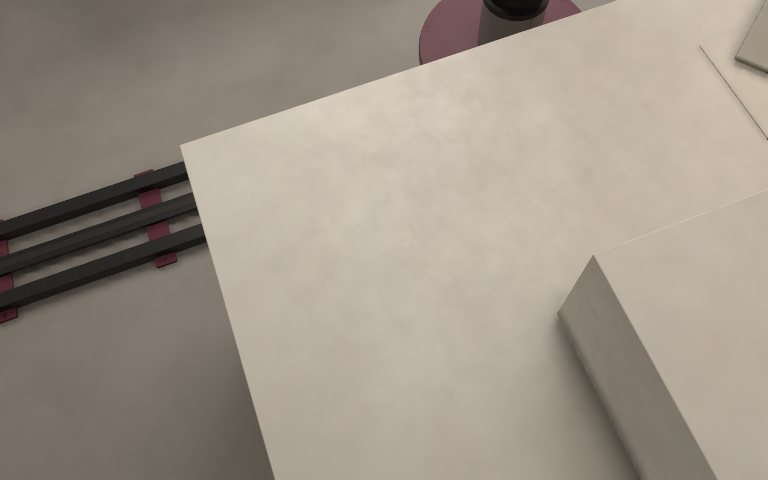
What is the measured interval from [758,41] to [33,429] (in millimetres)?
1814

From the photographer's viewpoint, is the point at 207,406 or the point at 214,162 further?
the point at 207,406

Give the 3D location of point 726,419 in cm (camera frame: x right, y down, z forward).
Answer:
(35.2, 18.4, 68.7)

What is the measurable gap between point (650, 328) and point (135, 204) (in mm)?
1596

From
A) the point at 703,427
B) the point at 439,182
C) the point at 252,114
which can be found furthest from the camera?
the point at 252,114

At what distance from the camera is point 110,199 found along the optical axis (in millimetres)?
1917

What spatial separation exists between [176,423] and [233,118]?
916 mm

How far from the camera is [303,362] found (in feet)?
3.136

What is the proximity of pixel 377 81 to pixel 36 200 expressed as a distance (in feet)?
4.290

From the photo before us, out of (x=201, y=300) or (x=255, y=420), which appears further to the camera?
(x=201, y=300)

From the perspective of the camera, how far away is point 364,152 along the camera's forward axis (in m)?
1.095

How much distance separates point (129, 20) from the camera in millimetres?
2236

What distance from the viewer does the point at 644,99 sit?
3.648 ft

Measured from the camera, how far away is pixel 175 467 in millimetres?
1638

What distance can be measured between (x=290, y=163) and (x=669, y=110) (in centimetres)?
62.9

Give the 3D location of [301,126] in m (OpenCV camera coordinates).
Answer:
(-0.138, -0.190, 1.121)

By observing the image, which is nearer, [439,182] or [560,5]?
[439,182]

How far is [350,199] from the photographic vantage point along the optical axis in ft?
3.478

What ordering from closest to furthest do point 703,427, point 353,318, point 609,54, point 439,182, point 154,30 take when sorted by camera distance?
point 703,427, point 353,318, point 439,182, point 609,54, point 154,30

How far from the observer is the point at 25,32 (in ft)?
7.334

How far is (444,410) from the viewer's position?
36.18 inches

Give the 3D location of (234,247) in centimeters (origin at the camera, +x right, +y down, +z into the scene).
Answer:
(-23.1, 1.2, 103.5)

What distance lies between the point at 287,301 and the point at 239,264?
0.099 m
